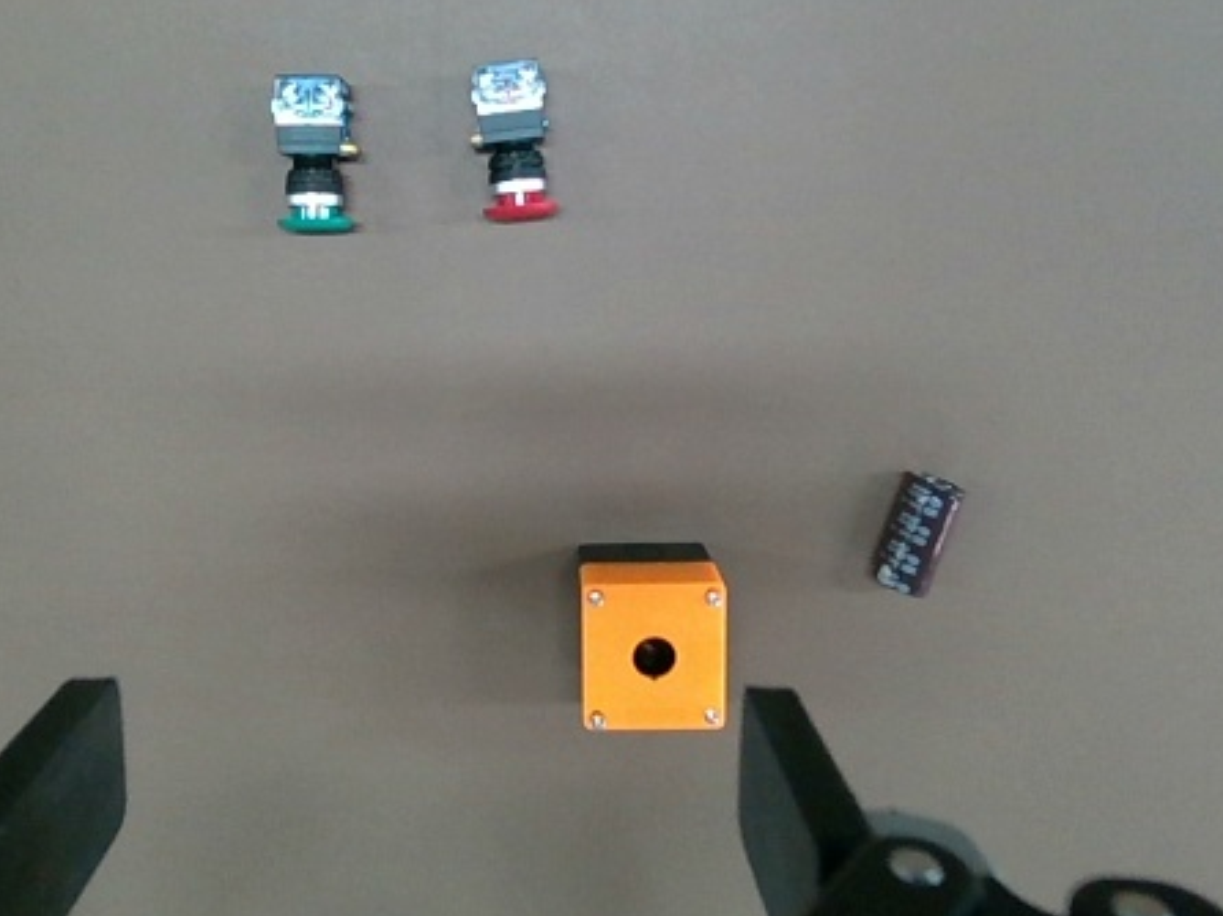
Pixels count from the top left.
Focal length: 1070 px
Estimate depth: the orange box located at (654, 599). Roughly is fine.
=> It's 0.53 m away.
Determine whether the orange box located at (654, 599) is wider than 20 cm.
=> no
